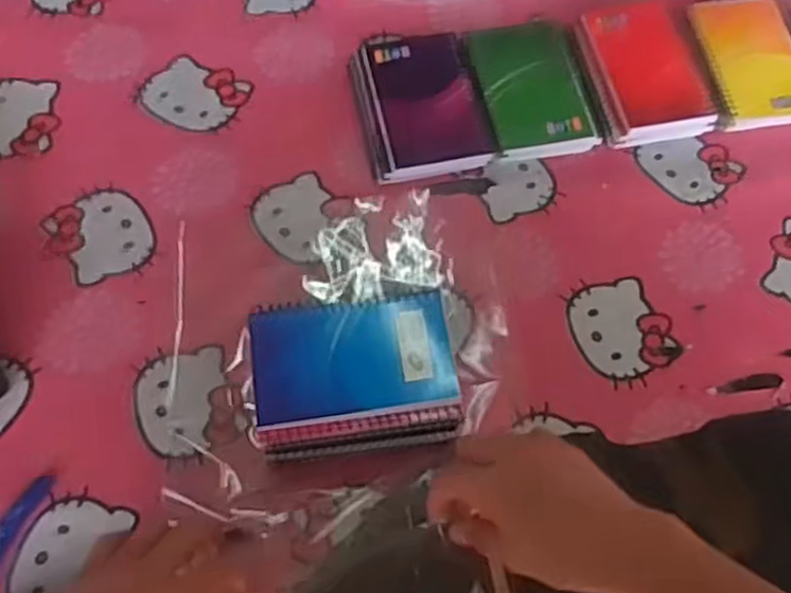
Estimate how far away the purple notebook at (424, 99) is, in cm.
68.4
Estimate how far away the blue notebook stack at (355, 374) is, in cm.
56.3
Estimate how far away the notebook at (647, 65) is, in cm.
71.3
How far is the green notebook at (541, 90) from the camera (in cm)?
70.0
